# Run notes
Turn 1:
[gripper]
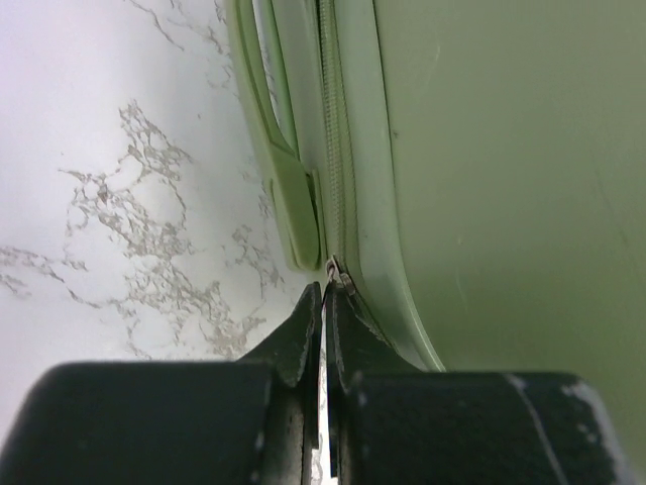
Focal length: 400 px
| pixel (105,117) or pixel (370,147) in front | pixel (370,147) |
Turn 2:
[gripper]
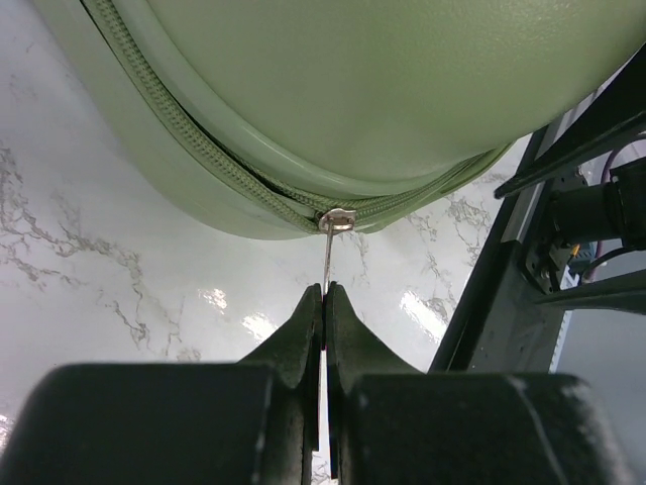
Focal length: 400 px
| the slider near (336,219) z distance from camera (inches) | 6.0 |
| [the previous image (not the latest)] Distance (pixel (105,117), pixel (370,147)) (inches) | 7.0 |
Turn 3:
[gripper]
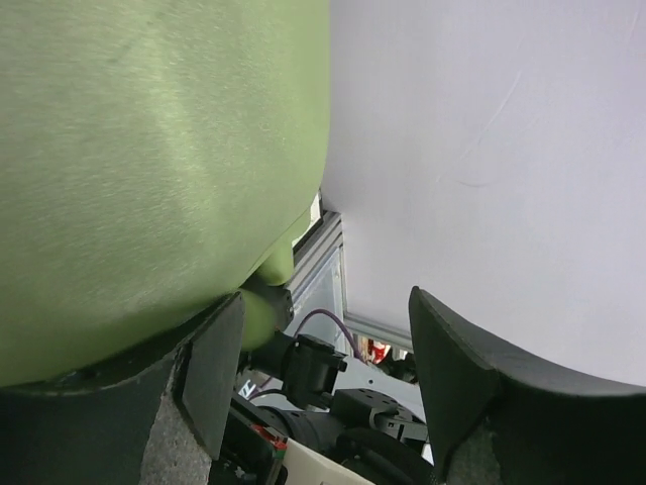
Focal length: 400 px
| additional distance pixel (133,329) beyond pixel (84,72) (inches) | 1.1 |
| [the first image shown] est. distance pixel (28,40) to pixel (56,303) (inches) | 5.7 |
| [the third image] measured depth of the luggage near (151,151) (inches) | 3.3 |
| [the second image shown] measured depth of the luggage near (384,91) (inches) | 4.4 |
